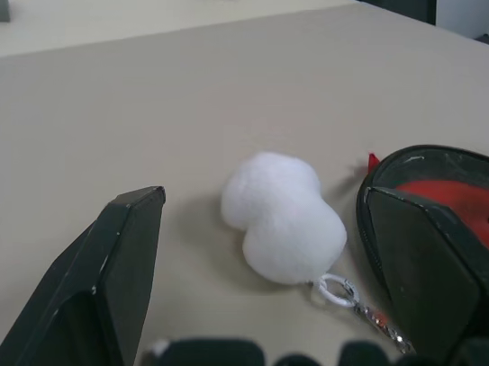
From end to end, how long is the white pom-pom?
0.064 metres
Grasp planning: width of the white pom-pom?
0.041 metres
